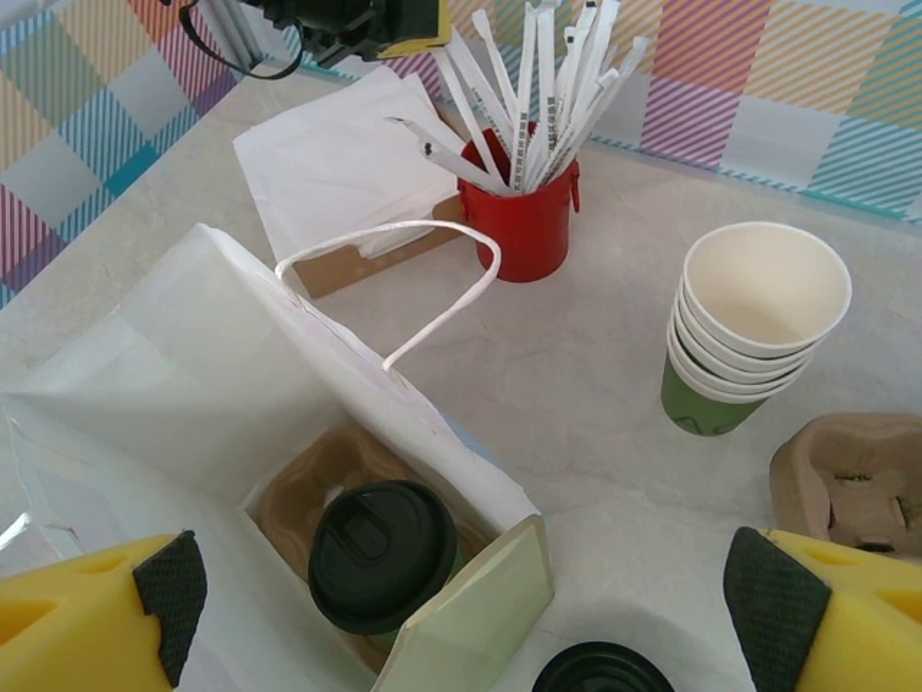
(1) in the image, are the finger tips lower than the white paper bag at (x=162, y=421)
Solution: Yes.
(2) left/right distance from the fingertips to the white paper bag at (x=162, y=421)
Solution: It's 6.5 inches left.
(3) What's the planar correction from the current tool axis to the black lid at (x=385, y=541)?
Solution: Go 1.6 inches left and 6.3 inches down.
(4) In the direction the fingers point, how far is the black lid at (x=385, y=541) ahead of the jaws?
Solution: Still 6.4 inches.
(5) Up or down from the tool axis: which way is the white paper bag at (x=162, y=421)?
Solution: Go down.
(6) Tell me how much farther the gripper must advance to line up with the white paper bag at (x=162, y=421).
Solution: 7.7 inches in the pointing direction.
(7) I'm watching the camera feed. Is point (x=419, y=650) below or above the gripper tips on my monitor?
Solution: Point (x=419, y=650) appears below the gripper tips in the 2D image.
